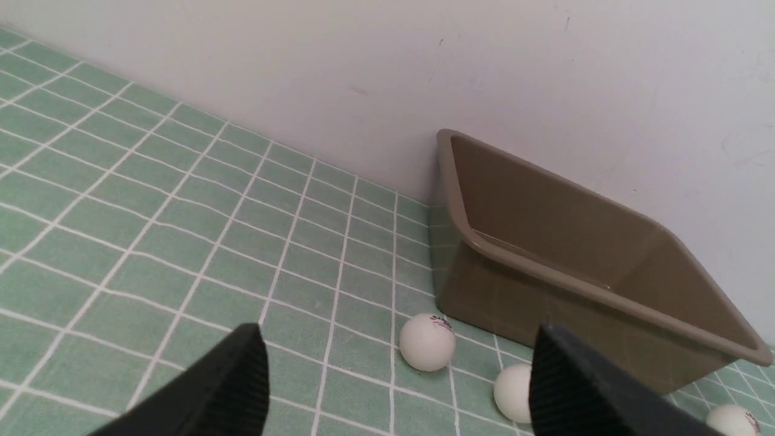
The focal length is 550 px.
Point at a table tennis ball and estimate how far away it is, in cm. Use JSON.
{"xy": [426, 341], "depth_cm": 37.3}
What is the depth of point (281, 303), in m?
0.38
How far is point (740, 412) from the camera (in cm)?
46.9
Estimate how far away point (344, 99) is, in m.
0.56
